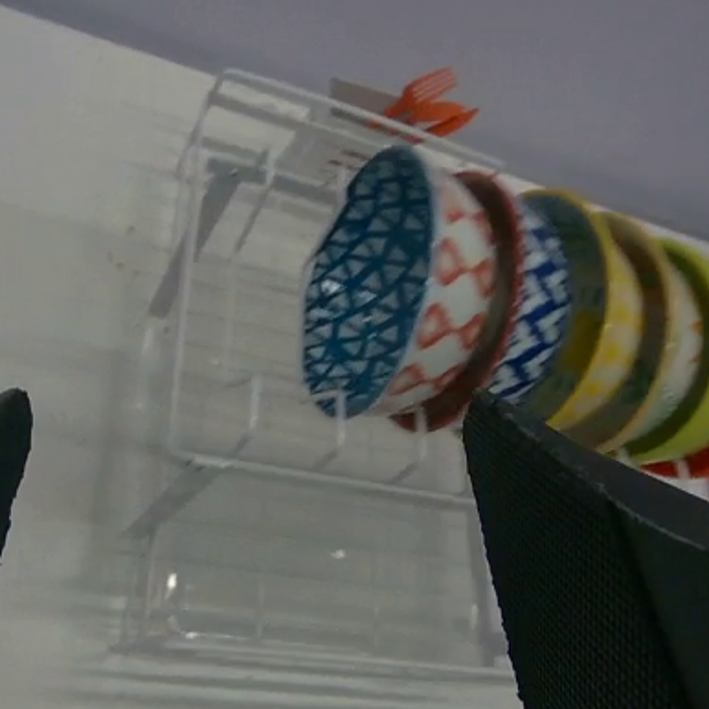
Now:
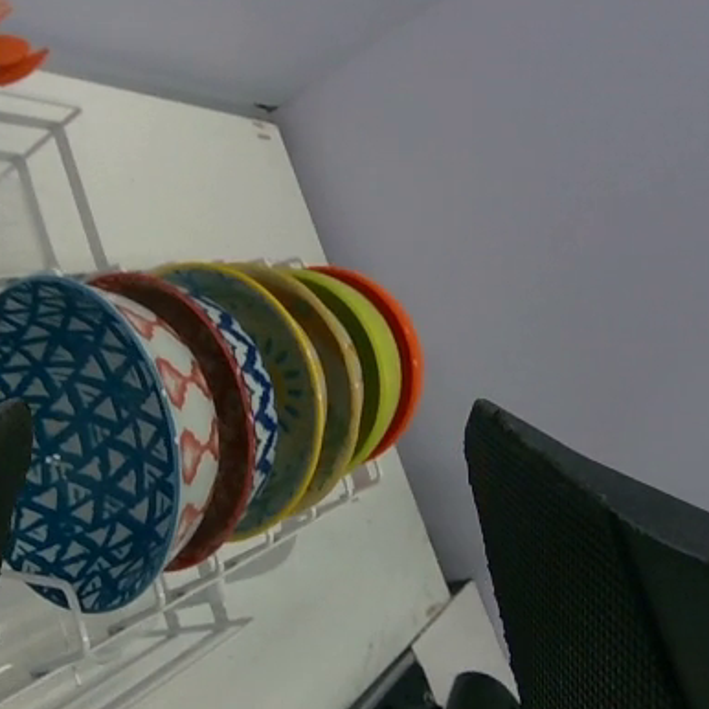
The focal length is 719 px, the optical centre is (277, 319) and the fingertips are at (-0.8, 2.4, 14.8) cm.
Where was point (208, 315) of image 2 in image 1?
[522, 220]
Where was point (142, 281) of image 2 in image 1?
[488, 181]
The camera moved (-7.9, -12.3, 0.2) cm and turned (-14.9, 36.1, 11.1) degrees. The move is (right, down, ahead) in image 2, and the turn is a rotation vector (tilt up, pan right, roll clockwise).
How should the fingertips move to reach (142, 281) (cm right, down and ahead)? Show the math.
Match in image 1: (488, 181)
Lens distortion: small
With the camera's turn undone = (488, 181) rotated by (14.9, -36.1, -11.1) degrees = (-40, -38)
Shift in y = -38 - 281 = -319 px
Pixels from centre = -38 - 319 = -357 px
Depth = (focal length * move down - pixels from centre * move ahead) / shift = (719 * (-12.3) - (-357) * 0.2) / (-319) = (-8843.7 - (-71.4)) / (-319) = -8772.3 / (-319) = 27.5 cm
Right of the camera = (x - centre x) * depth / focal length = (142 - 277) * 27.5 / 719 = -5.2 cm
Down from the camera = (y - centre y) * depth / focal length = (281 - 319) * 27.5 / 719 = -1.5 cm
From the fingertips = (right, down, depth) - fingertips = (-5.2, -1.5, 27.5) - (-0.8, 2.4, 14.8) = (-4.4, -3.9, 12.7) cm
Between the fingers? no
